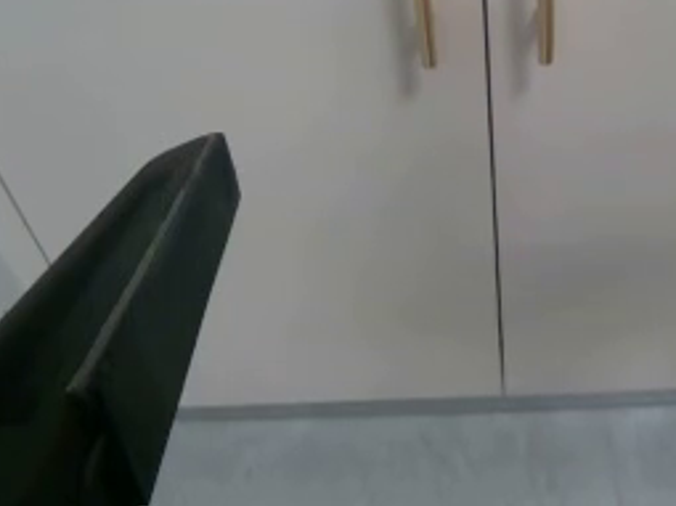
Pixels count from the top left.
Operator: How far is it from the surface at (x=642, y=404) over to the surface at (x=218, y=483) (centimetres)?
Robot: 52.6
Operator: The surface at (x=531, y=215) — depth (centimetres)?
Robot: 75.4
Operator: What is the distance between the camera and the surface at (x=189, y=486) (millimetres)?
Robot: 1090
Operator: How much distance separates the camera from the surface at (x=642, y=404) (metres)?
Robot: 1.047
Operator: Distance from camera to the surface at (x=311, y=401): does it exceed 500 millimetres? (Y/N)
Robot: Y
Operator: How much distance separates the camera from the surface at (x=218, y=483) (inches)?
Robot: 42.8
